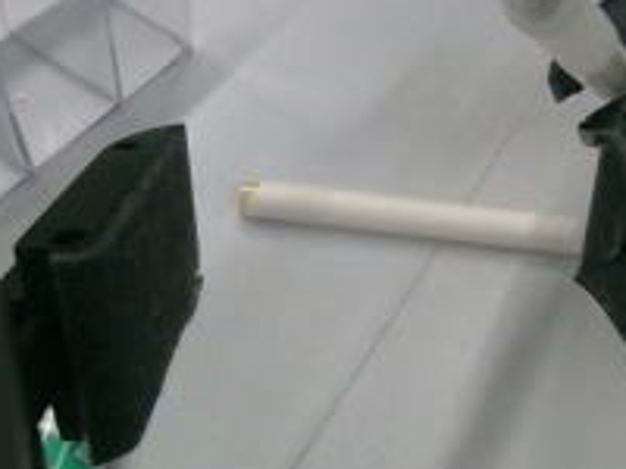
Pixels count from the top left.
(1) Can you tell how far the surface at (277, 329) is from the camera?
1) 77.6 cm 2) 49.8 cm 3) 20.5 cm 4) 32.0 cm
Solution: 3) 20.5 cm
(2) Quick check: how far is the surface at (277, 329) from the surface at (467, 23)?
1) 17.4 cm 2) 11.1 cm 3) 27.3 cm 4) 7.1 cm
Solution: 1) 17.4 cm
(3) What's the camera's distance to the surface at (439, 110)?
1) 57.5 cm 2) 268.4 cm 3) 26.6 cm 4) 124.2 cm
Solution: 3) 26.6 cm
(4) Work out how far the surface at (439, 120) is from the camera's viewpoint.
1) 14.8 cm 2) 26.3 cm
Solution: 2) 26.3 cm
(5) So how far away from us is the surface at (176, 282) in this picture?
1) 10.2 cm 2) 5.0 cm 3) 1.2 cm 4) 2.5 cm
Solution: 1) 10.2 cm
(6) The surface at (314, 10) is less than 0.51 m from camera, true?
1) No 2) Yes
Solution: 2) Yes
